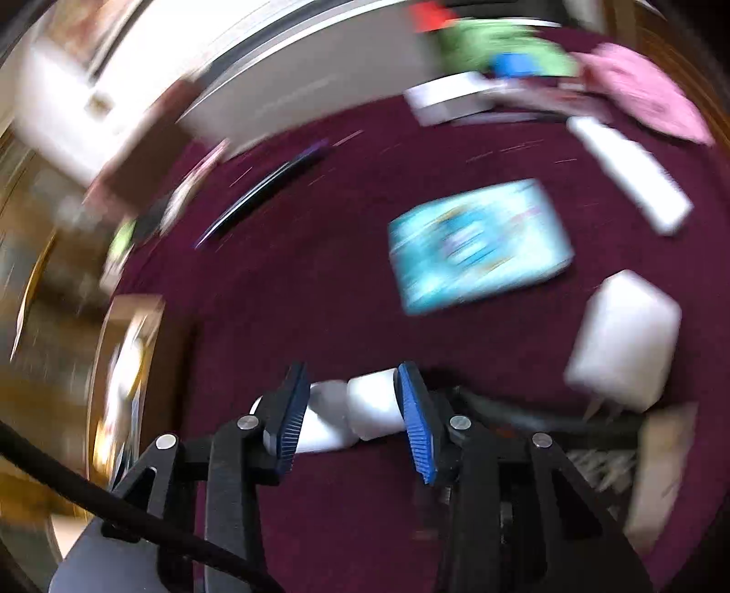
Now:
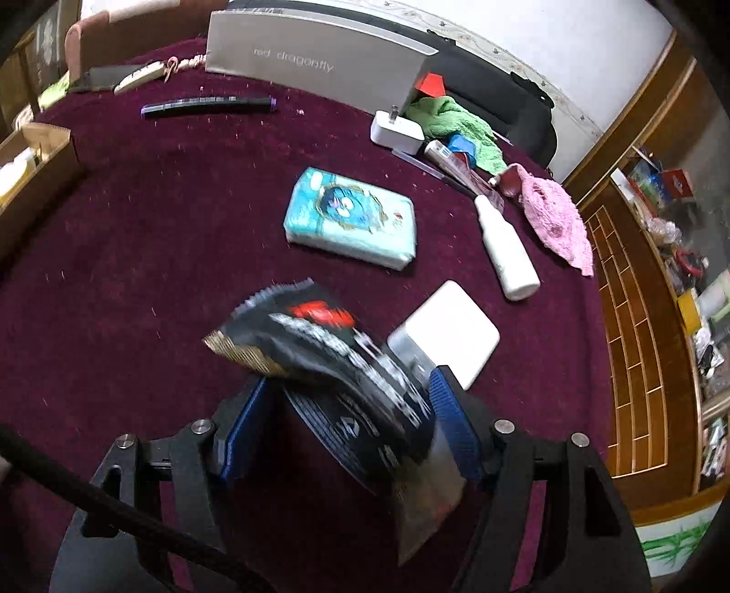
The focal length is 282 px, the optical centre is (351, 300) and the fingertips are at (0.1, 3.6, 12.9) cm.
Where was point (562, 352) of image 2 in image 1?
out of view
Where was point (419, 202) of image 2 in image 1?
[527, 170]
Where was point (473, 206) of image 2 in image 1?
[569, 131]
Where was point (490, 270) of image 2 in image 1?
[633, 211]
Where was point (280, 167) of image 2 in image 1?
[364, 229]
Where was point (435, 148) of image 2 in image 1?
[493, 90]
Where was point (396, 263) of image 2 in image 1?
[555, 274]
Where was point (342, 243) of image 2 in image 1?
[491, 288]
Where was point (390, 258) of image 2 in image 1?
[549, 274]
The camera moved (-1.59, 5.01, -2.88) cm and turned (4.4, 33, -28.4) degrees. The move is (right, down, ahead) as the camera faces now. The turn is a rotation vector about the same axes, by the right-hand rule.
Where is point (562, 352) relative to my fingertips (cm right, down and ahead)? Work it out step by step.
In image 1: out of view, so can't triangulate
Estimated depth ≈ 18.6 cm
Right of the camera ≈ 17.9 cm
Down from the camera ≈ 4.4 cm
From the fingertips = (right, down, depth) − fingertips = (17.9, 4.4, 18.6) − (0.1, 3.6, 12.9) = (17.8, 0.8, 5.7) cm
Between the fingers? no
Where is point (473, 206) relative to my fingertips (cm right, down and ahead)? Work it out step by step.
In image 1: (569, 131)
Lens distortion: too large to triangulate
Estimated depth ≈ 23.8 cm
Right of the camera ≈ 11.6 cm
Down from the camera ≈ -8.9 cm
From the fingertips = (right, down, depth) − fingertips = (11.6, -8.9, 23.8) − (0.1, 3.6, 12.9) = (11.5, -12.5, 10.9) cm
Between the fingers? no
